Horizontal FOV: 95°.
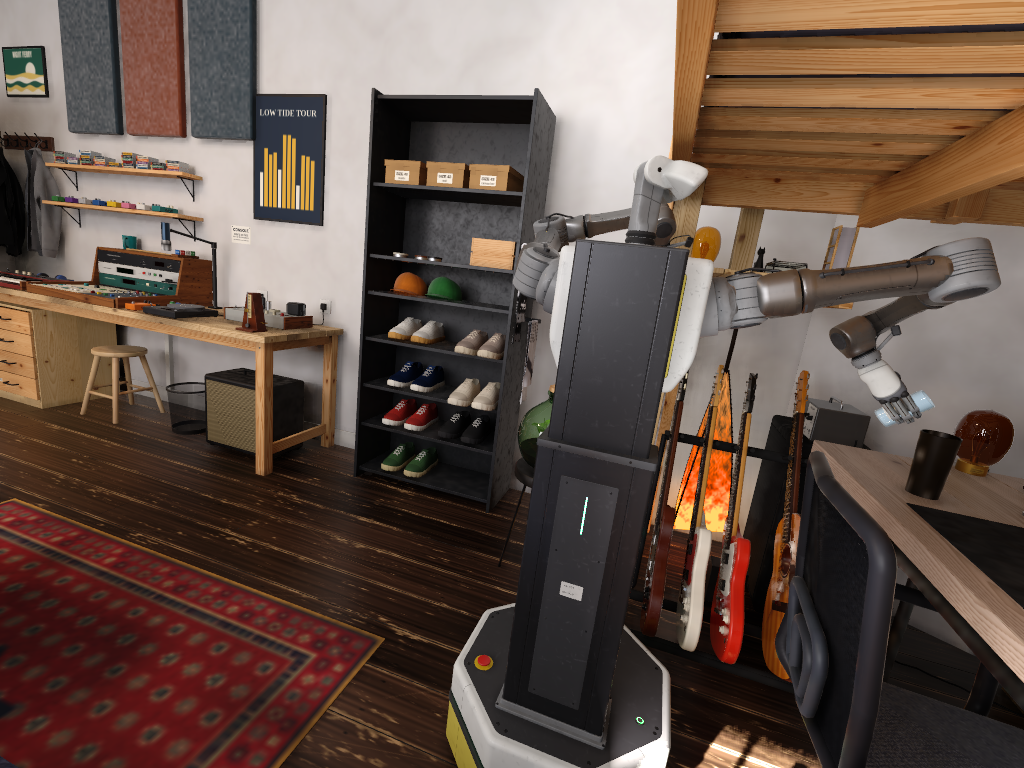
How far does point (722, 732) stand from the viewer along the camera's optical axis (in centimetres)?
136.8

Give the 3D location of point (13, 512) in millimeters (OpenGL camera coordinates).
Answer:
(-2109, -544, -1984)

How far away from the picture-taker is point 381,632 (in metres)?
1.58

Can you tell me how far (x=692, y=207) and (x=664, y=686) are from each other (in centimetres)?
146.9

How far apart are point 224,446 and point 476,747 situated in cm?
247.3

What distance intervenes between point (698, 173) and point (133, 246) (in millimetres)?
3911

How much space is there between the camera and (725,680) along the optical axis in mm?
1558

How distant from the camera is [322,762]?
115.6 centimetres

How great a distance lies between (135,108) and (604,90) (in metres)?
3.09

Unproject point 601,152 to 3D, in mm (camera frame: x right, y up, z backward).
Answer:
(442, 1143, -2315)

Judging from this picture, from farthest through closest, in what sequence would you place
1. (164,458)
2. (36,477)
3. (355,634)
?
(164,458), (36,477), (355,634)

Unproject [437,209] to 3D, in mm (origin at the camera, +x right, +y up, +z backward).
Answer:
(-416, 975, -2620)

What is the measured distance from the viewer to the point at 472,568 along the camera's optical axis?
1988mm

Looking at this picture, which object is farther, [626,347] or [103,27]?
[103,27]

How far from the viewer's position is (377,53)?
8.469 feet

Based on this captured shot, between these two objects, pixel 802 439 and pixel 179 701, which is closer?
pixel 179 701

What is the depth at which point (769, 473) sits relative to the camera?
2023mm

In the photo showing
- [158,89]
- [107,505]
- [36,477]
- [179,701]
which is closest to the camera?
[179,701]

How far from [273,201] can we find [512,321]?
1.85 m

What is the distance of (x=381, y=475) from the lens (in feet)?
9.03

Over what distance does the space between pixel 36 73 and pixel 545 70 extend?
379.4 cm

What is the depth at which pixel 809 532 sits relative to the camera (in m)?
0.98
